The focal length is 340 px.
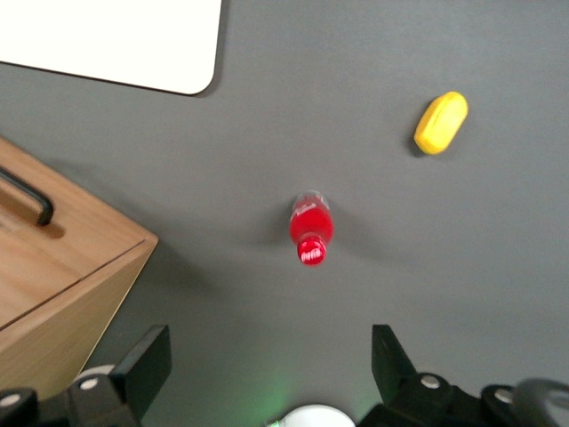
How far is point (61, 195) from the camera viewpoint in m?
0.468

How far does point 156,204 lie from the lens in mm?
513

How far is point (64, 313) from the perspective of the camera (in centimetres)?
32.7

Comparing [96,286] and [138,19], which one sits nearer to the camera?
[96,286]

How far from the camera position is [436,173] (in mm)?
481

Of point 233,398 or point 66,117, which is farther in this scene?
point 233,398

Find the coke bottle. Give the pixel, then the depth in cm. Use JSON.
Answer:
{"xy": [310, 230], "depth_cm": 36.1}

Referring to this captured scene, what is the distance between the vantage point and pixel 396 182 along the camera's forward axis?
1.597ft

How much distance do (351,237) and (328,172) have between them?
103 mm

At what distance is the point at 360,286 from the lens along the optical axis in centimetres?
53.0

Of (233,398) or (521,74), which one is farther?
(233,398)

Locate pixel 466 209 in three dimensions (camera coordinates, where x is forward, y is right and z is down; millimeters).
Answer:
(492, 256, -6)

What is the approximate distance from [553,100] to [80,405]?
578 mm

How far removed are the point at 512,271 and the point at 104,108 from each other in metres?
0.645

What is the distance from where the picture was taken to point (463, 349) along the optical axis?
54.9 centimetres

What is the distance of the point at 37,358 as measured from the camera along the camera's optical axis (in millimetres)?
338

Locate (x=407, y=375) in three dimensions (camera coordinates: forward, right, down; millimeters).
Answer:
(103, 36, 49)

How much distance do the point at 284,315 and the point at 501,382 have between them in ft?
1.239
